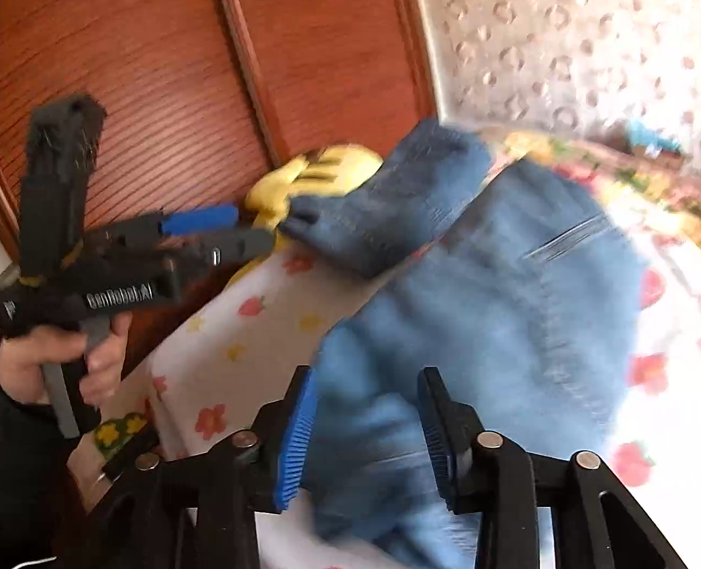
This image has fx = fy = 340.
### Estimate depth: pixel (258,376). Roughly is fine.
I'd estimate 0.32 meters.

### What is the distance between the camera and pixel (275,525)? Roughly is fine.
About 0.21 meters.

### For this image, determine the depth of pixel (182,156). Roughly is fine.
Roughly 0.75 meters.

